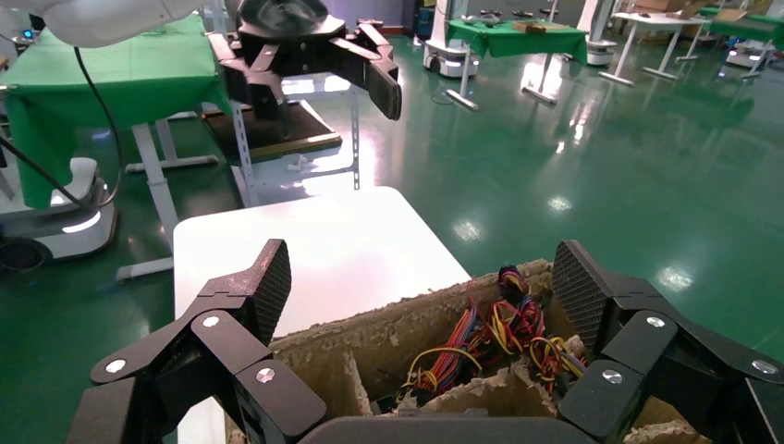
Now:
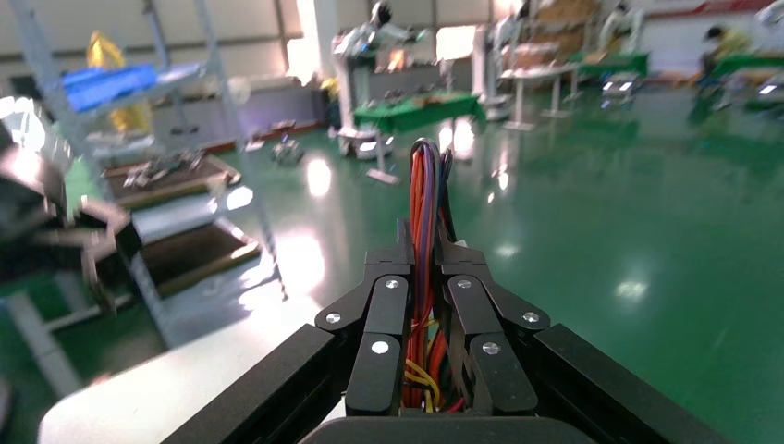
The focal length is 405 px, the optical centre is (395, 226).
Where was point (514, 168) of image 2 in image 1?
[595, 122]
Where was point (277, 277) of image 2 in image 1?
[354, 170]
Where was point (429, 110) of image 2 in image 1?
[529, 37]
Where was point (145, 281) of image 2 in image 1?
[243, 141]
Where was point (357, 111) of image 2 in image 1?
[452, 22]
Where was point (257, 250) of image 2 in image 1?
[338, 139]
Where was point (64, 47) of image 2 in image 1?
out of view
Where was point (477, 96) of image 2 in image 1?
[585, 32]
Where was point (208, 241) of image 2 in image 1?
[294, 120]
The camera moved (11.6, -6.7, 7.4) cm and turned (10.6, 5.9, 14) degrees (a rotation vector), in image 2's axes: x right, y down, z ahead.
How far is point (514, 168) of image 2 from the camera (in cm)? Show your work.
Same point in image 1: (595, 122)
Lens distortion: small
Without the rotation = (595, 122) rotated by (-10.6, -5.9, -14) degrees = (520, 164)
Disparity in x = 520 - 514 = 6 px, too small to triangulate
Depth ≈ 373.6 cm
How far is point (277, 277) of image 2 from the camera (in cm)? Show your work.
Same point in image 1: (354, 170)
Lens distortion: small
Without the rotation = (354, 170) rotated by (-10.6, -5.9, -14) degrees = (309, 261)
Disparity in x = 309 - 277 = 32 px
Pixels from centre = 309 - 395 = -86 px
Depth = (focal length × move right - pixels from centre × move ahead) / disparity = (405 × 11.6 - (-86) × 7.4) / 32 = (4698 - (-636.4)) / 32 = 5334.4 / 32 = 166.7 cm
